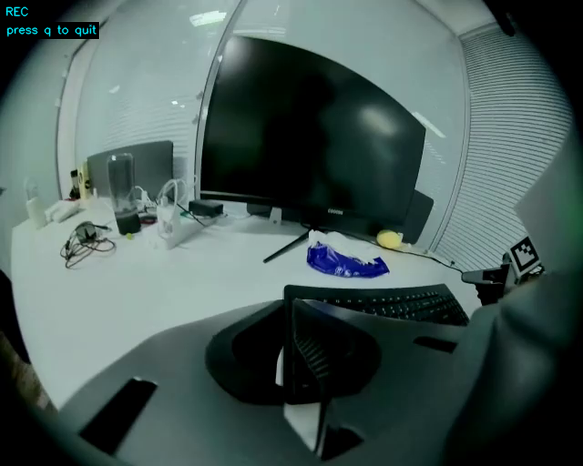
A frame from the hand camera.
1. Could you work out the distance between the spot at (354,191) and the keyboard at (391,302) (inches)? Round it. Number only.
10
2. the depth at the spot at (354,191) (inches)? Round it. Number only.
13
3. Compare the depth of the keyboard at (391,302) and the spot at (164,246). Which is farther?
spot at (164,246)
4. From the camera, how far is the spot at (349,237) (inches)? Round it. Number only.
19
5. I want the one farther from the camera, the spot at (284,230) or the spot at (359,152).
spot at (284,230)
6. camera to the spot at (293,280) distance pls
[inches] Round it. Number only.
10
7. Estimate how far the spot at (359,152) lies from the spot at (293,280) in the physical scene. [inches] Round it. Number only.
13
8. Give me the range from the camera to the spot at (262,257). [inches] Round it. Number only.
11
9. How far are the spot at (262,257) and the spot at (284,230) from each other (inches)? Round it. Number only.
7
